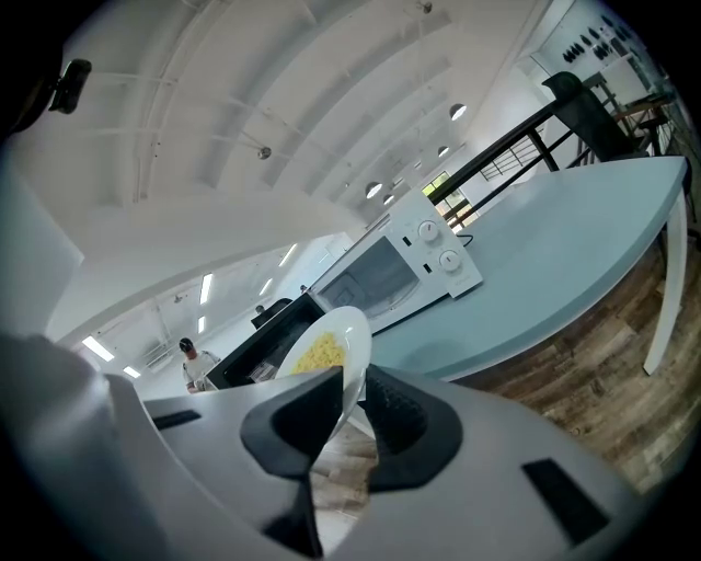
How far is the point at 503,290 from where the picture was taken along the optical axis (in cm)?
26.0

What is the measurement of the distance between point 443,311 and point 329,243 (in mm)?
5572

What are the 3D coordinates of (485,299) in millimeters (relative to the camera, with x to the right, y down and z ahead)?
(272, 36, 283)

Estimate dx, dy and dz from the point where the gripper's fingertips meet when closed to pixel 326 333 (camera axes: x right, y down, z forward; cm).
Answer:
(-1.9, 0.0, 5.6)

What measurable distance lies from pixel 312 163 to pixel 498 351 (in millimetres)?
4557

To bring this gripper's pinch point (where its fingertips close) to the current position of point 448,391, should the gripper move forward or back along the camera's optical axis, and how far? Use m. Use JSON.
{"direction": "back", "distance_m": 0.045}

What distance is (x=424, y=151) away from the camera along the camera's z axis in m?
4.437

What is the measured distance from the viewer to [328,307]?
0.529 metres

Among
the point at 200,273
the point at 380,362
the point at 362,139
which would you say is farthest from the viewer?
the point at 362,139

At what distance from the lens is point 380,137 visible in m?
3.689

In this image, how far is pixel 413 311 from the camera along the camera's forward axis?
1.424 ft

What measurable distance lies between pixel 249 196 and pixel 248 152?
2.779 ft

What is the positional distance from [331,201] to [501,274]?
5.554 meters

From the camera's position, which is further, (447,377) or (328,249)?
(328,249)

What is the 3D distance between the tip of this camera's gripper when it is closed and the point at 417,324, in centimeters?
34.5

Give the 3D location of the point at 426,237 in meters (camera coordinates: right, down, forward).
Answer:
(0.147, -0.089, 0.307)

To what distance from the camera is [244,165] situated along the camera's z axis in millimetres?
2301

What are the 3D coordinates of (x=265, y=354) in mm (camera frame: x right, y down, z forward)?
(-215, 179, 361)

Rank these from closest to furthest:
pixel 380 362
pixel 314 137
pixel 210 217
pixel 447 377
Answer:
pixel 447 377
pixel 380 362
pixel 210 217
pixel 314 137

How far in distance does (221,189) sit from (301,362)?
140.45 inches

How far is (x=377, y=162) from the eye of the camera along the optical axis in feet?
14.663

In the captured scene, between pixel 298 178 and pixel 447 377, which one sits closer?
pixel 447 377

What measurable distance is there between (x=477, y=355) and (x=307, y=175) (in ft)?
15.203

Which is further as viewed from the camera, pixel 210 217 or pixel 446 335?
pixel 210 217

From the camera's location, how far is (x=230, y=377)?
0.280 meters

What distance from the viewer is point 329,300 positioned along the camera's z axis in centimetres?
55.9

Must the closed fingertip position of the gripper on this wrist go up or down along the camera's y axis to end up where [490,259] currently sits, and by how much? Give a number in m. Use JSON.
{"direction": "up", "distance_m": 0.115}
